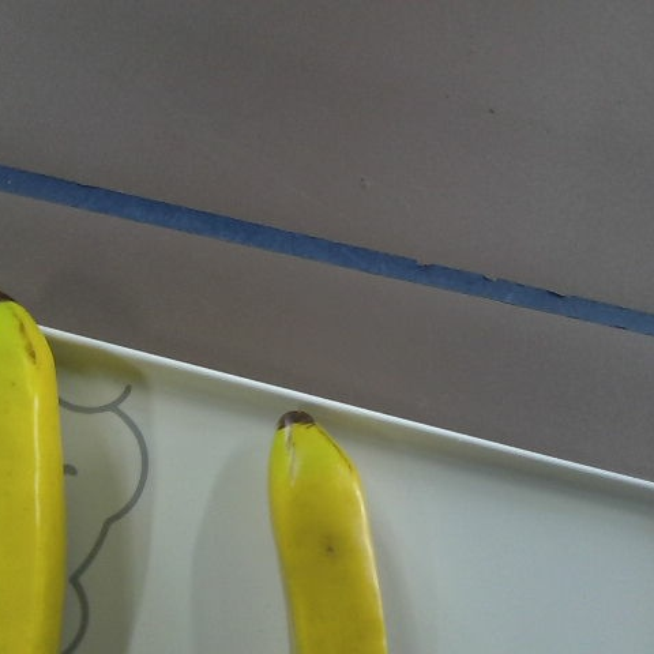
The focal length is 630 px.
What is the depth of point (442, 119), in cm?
27.7
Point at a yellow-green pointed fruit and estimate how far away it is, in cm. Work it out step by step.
Location: (315, 493)
Edges: (276, 542), (367, 528)
Size in the image = √((367 - 276)² + (542 - 528)²) = 92 px
Real size ≈ 2.9 cm
Distance = focal length × real size / size in the image = 630 × 2.9 / 92 = 19.9 cm
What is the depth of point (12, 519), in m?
0.181
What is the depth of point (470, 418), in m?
0.255
